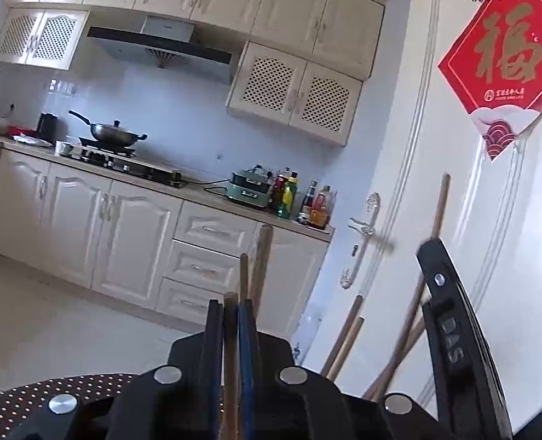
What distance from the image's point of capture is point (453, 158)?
59.0cm

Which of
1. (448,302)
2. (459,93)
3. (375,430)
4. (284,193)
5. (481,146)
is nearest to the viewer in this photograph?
(375,430)

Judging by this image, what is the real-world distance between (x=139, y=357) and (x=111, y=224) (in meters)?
0.706

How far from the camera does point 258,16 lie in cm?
169.8

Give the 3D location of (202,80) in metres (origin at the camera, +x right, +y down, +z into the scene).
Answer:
(-0.426, -0.908, 2.042)

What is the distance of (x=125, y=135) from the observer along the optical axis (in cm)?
181.6

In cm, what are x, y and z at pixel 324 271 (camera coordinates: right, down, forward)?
(28.0, 26.3, 174.6)

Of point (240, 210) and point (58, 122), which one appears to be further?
point (58, 122)

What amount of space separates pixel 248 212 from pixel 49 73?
5.742 ft

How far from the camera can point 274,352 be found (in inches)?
3.60

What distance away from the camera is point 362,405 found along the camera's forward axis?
7.5cm

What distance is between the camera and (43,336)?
122.1 cm

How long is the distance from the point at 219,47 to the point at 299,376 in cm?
219.8

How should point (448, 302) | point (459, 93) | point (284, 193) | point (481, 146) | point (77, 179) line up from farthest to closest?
point (284, 193), point (77, 179), point (459, 93), point (481, 146), point (448, 302)

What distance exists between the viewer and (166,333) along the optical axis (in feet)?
5.600

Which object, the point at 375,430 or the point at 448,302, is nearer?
the point at 375,430

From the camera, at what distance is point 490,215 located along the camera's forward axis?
47.1 centimetres

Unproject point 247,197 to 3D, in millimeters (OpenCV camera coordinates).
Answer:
(-126, -125, 1856)

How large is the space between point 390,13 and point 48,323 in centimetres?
252.6

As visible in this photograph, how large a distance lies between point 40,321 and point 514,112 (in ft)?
6.124

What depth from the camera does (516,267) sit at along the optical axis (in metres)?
0.405

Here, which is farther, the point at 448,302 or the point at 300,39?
the point at 300,39

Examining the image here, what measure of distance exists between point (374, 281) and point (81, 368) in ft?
3.926
